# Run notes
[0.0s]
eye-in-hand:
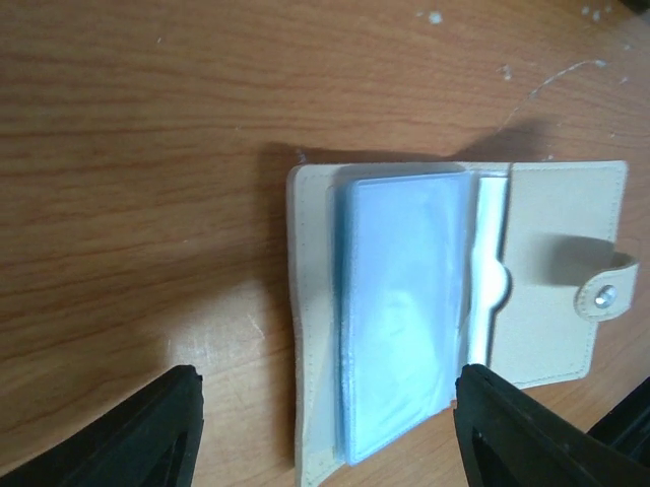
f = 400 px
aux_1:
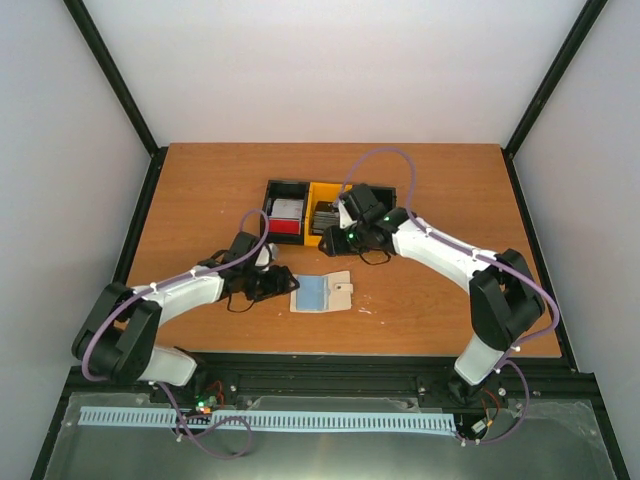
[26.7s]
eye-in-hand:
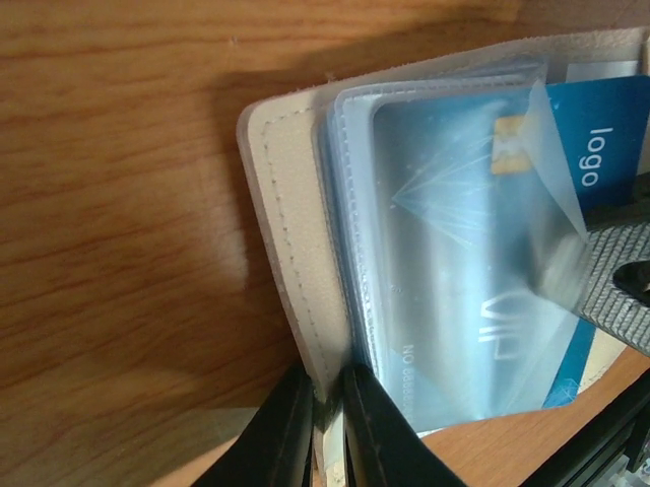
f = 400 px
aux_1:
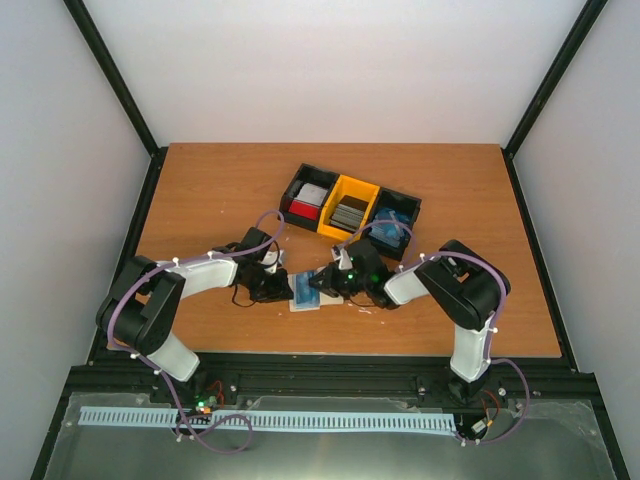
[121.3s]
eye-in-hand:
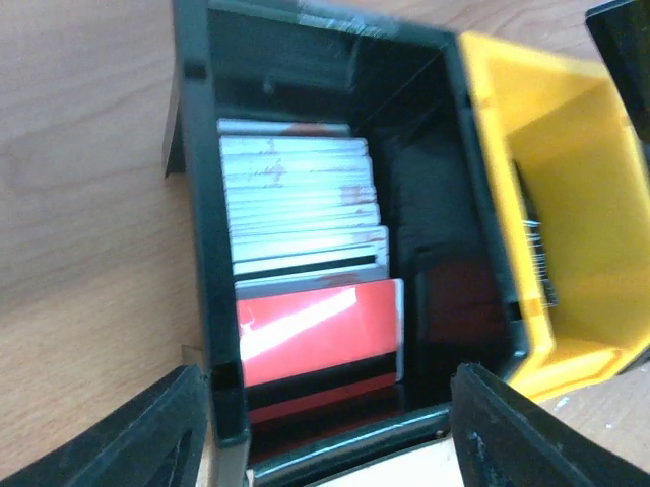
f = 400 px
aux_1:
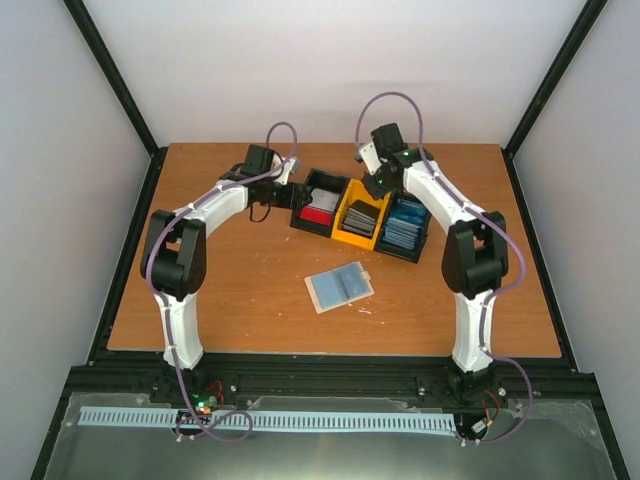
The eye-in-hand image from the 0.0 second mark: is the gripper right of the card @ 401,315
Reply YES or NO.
NO
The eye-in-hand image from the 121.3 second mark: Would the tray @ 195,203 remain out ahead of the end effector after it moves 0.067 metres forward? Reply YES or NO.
NO
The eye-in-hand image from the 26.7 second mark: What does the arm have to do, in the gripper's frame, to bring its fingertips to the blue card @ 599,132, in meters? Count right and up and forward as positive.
[0.053, 0.059, 0.008]
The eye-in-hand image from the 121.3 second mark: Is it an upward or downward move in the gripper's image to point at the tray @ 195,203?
up
